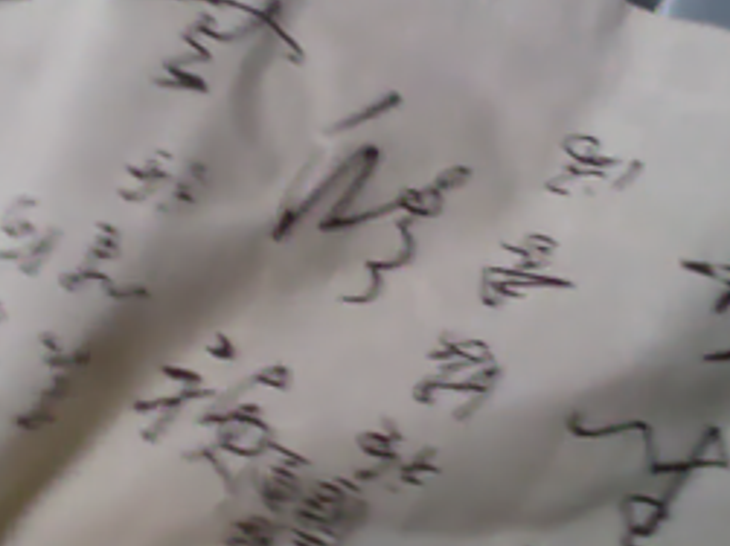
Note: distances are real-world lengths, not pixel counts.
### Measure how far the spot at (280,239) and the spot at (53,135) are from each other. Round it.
approximately 6 cm

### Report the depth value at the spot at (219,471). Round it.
approximately 29 cm

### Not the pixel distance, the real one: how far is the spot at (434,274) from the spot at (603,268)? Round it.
approximately 4 cm

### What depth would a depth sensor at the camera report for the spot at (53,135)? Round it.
approximately 30 cm

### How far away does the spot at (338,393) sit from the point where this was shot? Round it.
approximately 29 cm

